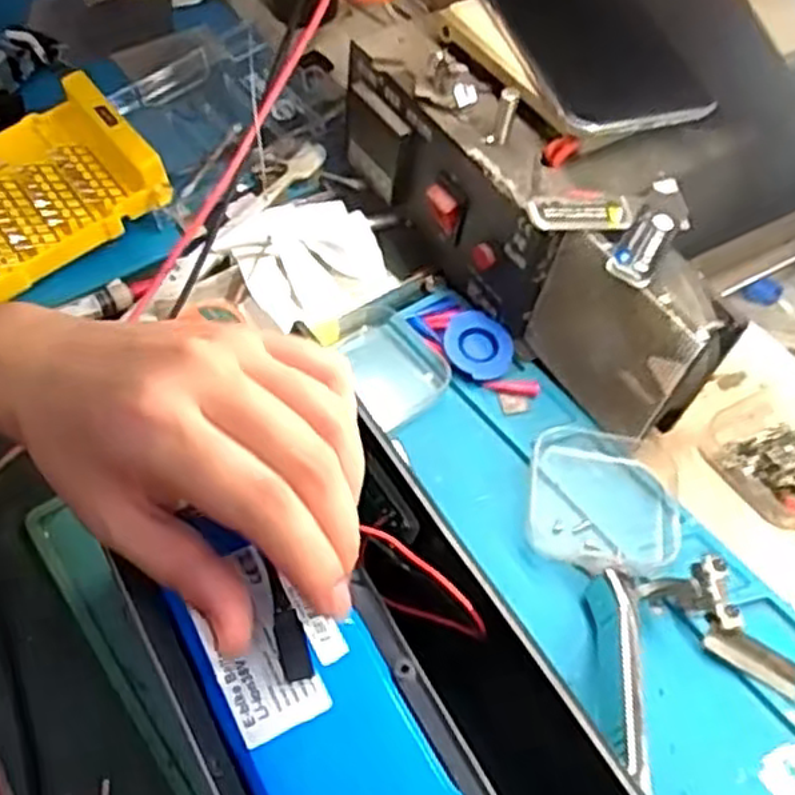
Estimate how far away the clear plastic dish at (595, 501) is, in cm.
37.9
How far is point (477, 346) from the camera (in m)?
0.424
